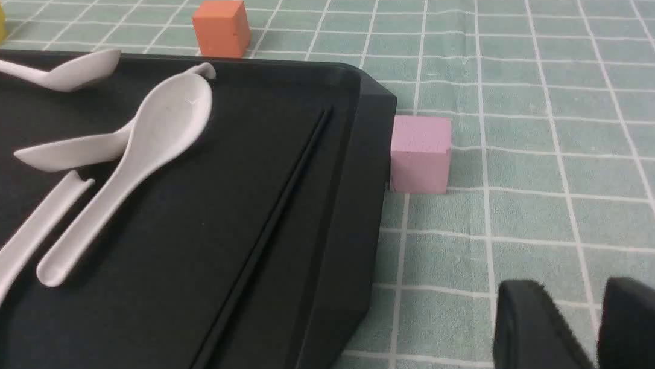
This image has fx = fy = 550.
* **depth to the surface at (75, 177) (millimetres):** 343
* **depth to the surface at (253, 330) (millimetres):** 264
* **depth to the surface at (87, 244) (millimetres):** 305
